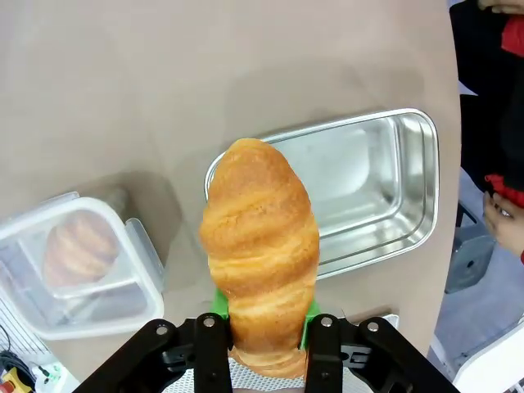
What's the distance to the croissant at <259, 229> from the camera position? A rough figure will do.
4 inches
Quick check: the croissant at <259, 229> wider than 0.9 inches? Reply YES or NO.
YES
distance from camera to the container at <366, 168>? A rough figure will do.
11 inches
